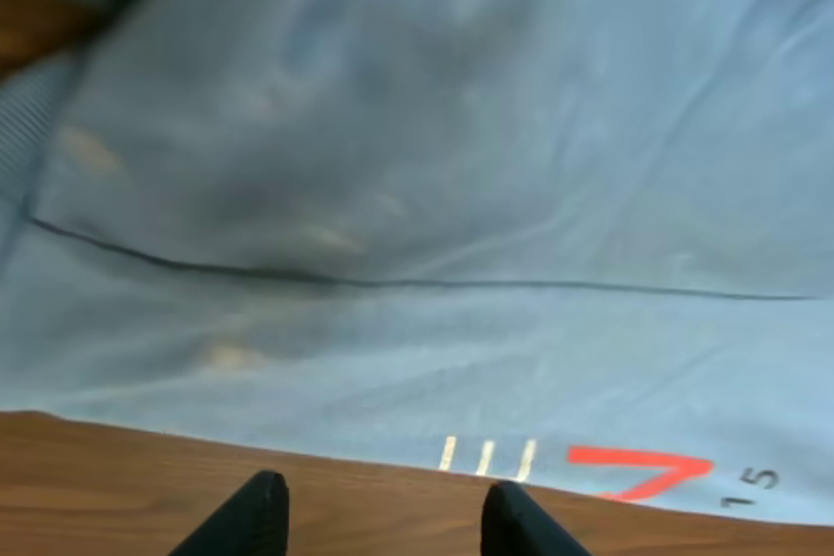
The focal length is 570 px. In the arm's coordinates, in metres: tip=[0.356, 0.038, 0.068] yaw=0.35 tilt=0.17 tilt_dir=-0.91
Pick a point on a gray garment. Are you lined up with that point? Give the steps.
Gray garment: pixel (326, 253)
Spot straight below the gripper: (373, 258)
Offset right in the picture ≈ -0.012 m
Offset up in the picture ≈ 0.001 m
Picture right, in the arm's axes = (cos(yaw), sin(yaw)) = (cos(0.35), sin(0.35)) = (0.939, 0.343)
Picture up, in the arm's axes = (-sin(yaw), cos(yaw)) = (-0.343, 0.939)
Move = offset right · picture right + offset up · picture up = -0.012 · (0.939, 0.343) + 0.001 · (-0.343, 0.939) = (-0.012, -0.003) m
Goal = tip + move = (0.356, 0.038) + (-0.012, -0.003) = (0.344, 0.035) m
Distance to move = √((-0.012)² + (-0.003)²) = 0.012 m
Lined up (within 0.02 m)? 0.012 < 0.02, so yes
